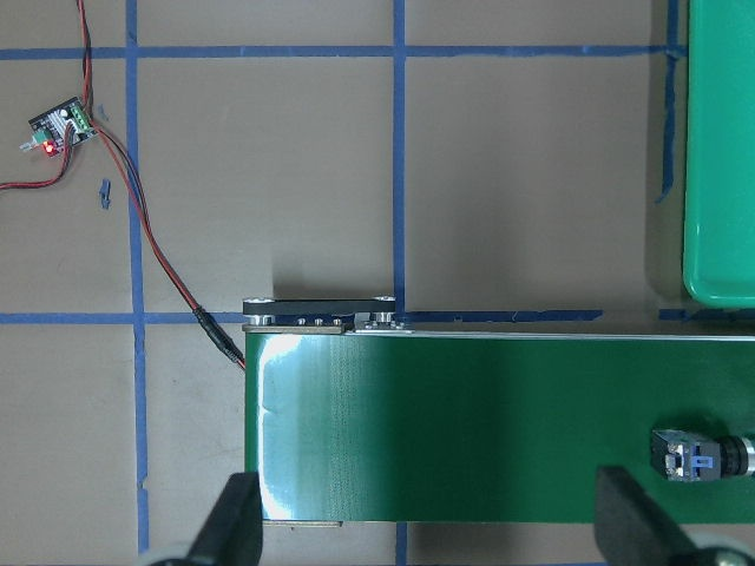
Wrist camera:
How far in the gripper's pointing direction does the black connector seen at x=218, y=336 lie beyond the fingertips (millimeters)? Looks like 335 mm.
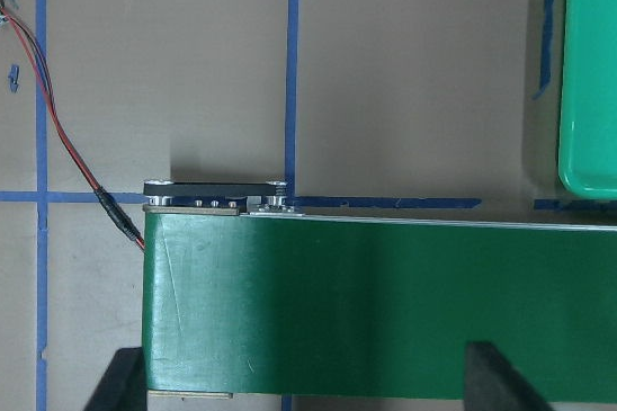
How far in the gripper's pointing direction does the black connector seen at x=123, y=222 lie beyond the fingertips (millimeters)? Looks like 340 mm.
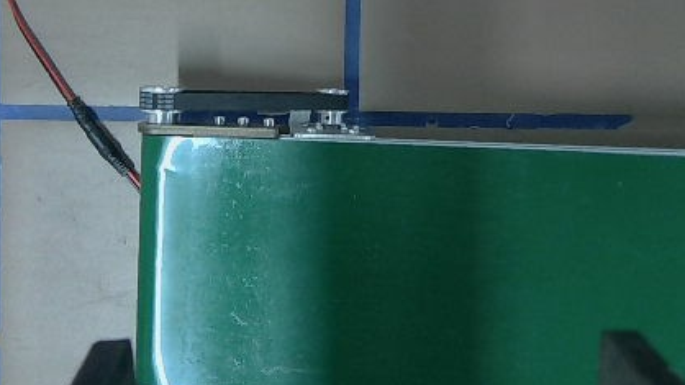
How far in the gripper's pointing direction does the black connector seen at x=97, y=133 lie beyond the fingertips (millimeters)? Looks like 342 mm.
